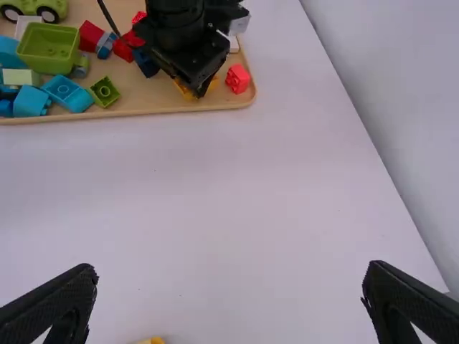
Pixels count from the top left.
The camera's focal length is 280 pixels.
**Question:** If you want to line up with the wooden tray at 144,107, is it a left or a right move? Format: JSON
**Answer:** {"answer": "left"}

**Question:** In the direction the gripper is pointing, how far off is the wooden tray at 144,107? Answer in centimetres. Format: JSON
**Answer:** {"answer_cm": 33.9}

